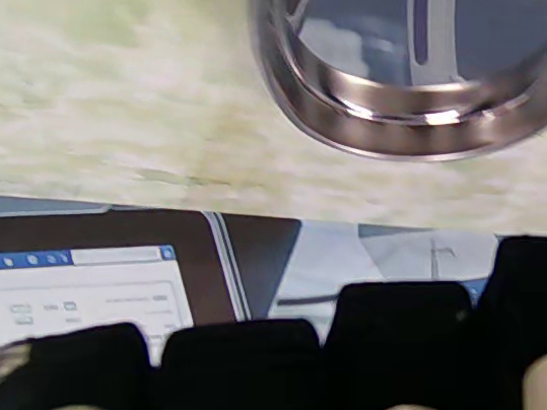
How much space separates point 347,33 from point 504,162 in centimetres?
16.9

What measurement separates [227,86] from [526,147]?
0.562ft

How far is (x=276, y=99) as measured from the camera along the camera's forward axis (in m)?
0.232

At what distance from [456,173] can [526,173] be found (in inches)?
1.82

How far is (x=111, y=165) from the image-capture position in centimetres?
37.1

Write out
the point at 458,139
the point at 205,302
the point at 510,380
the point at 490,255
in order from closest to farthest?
the point at 510,380, the point at 458,139, the point at 205,302, the point at 490,255

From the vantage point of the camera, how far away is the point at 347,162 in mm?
344

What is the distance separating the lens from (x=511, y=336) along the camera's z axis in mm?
76

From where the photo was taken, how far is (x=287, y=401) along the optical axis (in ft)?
0.264

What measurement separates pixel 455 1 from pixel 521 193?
0.770 feet

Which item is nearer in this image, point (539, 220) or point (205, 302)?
point (539, 220)

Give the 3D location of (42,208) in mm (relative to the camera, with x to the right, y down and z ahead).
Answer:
(-193, 5, 528)

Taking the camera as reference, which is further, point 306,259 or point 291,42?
point 306,259

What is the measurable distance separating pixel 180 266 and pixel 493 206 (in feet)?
0.922

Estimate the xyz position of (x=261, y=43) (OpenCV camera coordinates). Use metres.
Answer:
(-0.003, -0.054, 0.197)

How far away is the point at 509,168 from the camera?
0.339 meters

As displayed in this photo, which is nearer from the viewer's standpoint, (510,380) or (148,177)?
(510,380)

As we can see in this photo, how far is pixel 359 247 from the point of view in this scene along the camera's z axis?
54.6 cm

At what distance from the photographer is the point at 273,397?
0.081 meters

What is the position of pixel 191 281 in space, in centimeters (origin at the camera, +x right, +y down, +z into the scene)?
(-7.0, 7.0, 51.9)

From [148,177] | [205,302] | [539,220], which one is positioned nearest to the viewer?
[148,177]

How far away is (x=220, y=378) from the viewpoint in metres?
0.085

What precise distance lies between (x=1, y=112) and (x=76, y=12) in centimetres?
10.7
